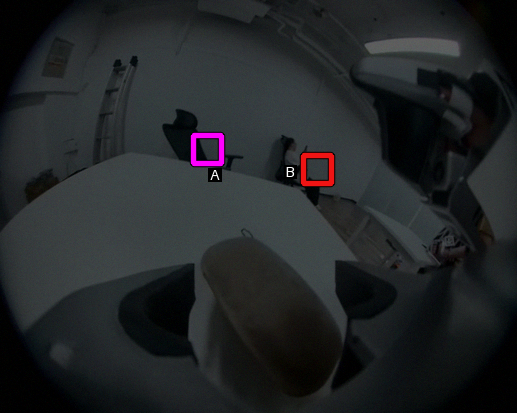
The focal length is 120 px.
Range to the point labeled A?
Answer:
1.75 metres or so.
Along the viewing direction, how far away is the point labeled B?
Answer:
I'd say 2.70 metres.
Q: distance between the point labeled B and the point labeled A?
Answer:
Roughly 2.38 metres in a straight line.
